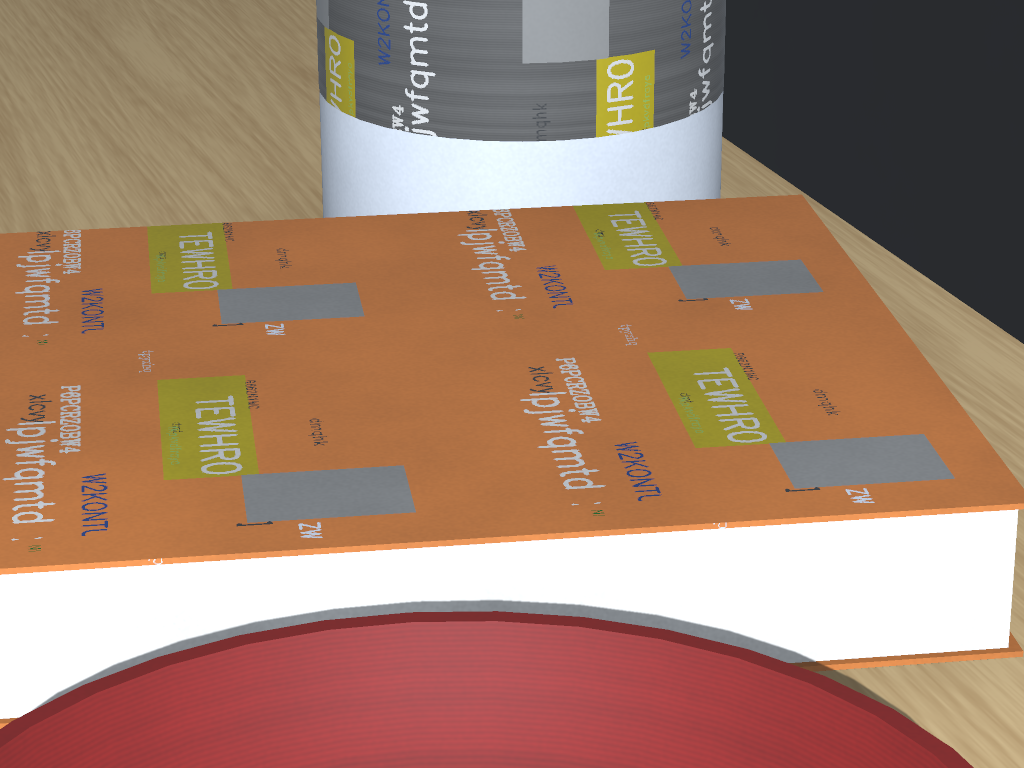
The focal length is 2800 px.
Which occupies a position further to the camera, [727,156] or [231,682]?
[727,156]

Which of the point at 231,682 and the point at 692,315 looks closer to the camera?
the point at 231,682

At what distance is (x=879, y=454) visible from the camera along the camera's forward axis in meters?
0.454

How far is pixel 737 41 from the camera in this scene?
1408 mm

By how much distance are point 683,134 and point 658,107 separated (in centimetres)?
1.1

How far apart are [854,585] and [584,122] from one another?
160mm

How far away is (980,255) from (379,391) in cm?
75.3

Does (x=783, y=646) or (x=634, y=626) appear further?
(x=783, y=646)

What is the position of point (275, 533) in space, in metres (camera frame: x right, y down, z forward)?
(-0.036, 0.023, 0.427)

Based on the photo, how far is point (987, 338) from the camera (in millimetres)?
576

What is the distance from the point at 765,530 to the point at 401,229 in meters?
0.149

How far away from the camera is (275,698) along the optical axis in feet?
1.238

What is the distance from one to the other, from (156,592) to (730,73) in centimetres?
103.1

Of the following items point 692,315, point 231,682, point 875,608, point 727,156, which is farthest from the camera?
point 727,156

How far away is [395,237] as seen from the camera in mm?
553

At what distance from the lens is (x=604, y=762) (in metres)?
0.377

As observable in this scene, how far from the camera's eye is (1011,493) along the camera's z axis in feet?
1.442

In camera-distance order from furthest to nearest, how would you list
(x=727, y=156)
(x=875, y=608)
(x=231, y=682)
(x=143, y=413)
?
(x=727, y=156) > (x=143, y=413) > (x=875, y=608) > (x=231, y=682)

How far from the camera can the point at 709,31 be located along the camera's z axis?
0.584m

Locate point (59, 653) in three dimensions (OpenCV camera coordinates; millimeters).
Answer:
(-69, 41, 424)

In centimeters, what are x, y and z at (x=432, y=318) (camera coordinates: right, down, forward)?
(-1.5, -1.2, 51.2)

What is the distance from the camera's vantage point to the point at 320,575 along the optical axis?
425 mm
